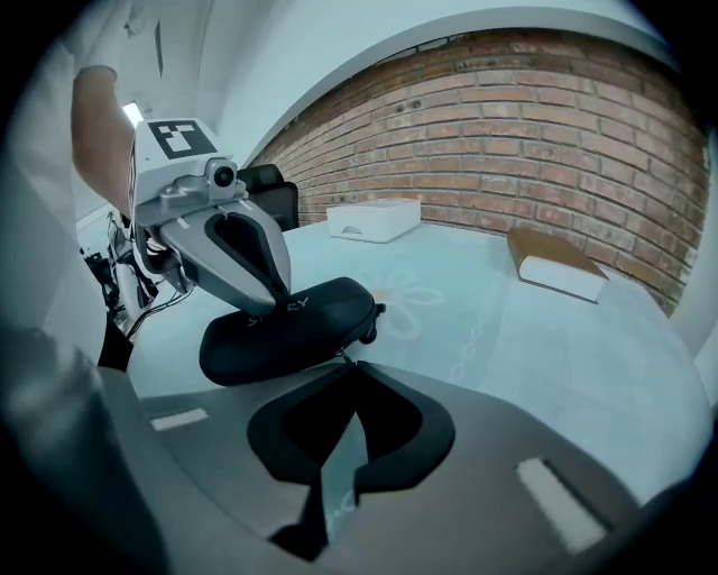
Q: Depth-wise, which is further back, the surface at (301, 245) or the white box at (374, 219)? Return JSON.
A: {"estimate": "surface at (301, 245)"}
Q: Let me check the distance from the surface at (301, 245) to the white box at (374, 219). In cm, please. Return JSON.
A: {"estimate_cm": 22.0}
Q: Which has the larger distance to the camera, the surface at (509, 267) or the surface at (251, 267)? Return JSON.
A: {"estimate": "surface at (509, 267)"}
